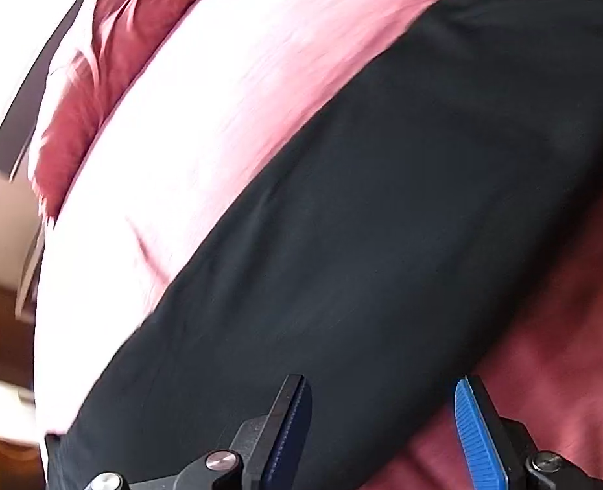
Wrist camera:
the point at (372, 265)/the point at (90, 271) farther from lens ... the point at (90, 271)
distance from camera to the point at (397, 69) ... 0.20 m
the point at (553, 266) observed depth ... 0.13 m
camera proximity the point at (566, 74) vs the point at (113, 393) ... the point at (566, 74)
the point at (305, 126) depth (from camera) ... 0.23 m
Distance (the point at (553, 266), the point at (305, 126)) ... 0.16 m
